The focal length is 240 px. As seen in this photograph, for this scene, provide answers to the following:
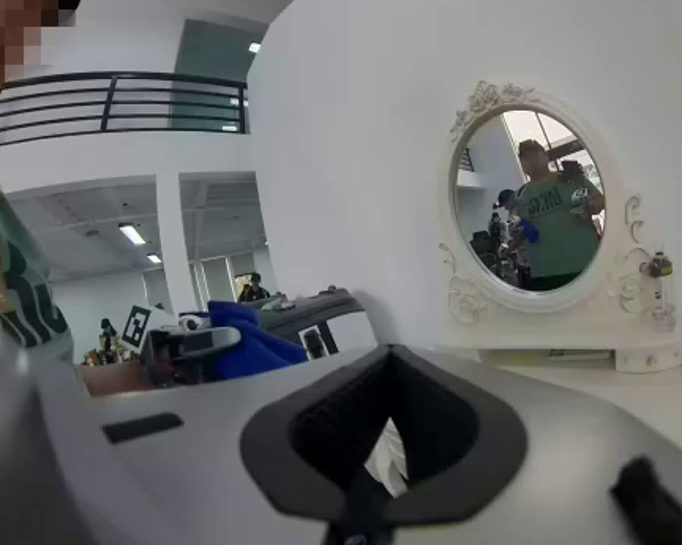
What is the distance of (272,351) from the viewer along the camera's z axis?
0.281m

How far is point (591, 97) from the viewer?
0.904ft

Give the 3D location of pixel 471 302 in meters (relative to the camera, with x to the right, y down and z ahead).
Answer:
(0.417, 0.110, 0.709)

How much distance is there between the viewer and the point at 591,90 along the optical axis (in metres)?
0.269

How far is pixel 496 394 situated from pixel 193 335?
1.031ft

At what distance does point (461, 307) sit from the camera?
29.14 inches

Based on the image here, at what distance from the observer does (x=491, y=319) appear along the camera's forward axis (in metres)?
0.661

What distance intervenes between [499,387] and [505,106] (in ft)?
2.438

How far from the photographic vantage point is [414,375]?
8.8 cm

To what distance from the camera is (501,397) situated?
0.061 meters

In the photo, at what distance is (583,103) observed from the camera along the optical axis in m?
0.297

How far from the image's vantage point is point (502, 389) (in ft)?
0.211

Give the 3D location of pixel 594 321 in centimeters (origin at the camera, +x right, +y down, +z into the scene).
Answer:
(62.8, 16.0, 41.1)

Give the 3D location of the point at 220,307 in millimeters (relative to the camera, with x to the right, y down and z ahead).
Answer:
(-152, 46, 298)

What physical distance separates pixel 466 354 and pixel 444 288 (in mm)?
246

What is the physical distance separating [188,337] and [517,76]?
89.8 cm
